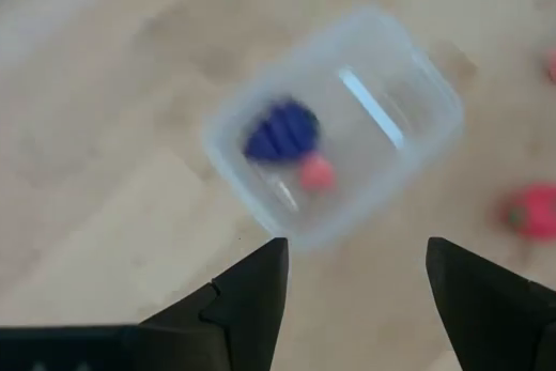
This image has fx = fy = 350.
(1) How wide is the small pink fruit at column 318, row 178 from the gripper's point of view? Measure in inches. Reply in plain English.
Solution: The real width of the small pink fruit at column 318, row 178 is roughly 1.0 in.
